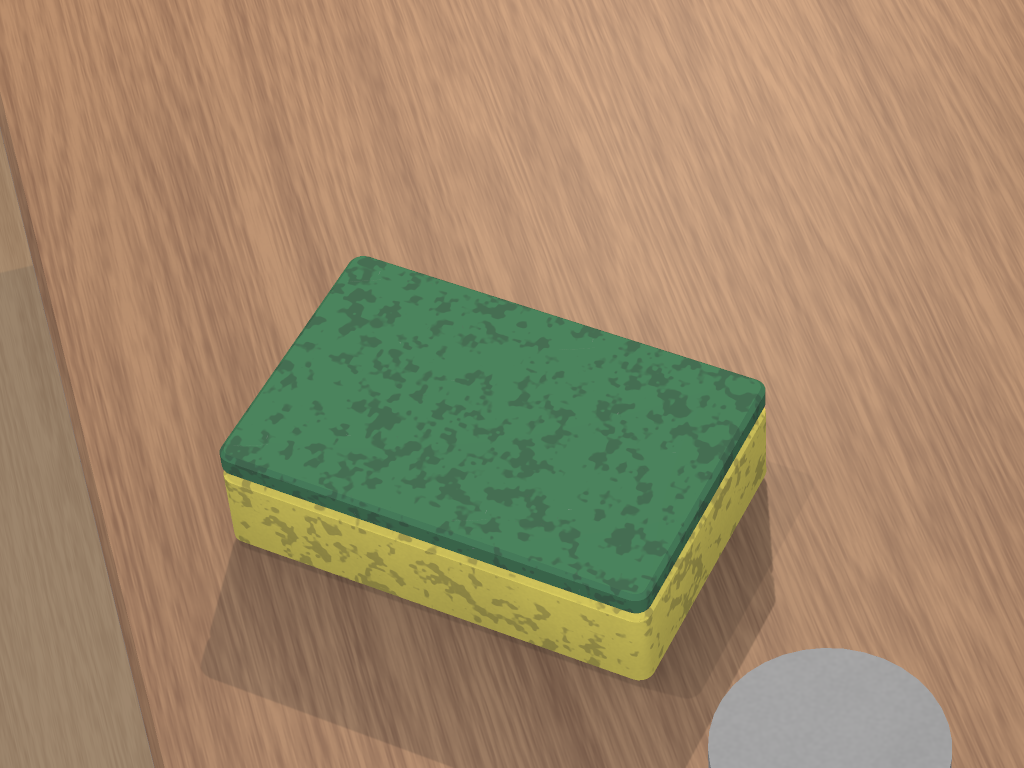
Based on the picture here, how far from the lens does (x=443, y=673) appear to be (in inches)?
28.78

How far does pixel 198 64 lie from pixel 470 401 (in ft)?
0.52

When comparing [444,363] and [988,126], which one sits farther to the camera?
[988,126]

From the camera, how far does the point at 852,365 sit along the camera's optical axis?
2.564 ft

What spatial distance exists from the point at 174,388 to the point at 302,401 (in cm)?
5.5

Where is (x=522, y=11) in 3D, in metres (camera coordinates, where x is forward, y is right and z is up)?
(0.866, 0.003, 0.092)

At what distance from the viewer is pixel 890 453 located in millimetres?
764

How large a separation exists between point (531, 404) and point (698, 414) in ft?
0.12

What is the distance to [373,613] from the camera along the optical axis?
743 millimetres

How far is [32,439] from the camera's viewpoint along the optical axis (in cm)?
175.9

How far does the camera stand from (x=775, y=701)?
0.44m

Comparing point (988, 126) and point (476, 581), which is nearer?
point (476, 581)

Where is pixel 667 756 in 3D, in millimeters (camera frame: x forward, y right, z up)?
(714, 32, -76)

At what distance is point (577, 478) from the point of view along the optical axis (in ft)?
2.38

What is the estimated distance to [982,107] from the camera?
0.83 meters

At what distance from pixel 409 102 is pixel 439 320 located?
104 millimetres

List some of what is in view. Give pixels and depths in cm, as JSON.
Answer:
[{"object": "sponge", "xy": [498, 464], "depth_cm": 72.9}]
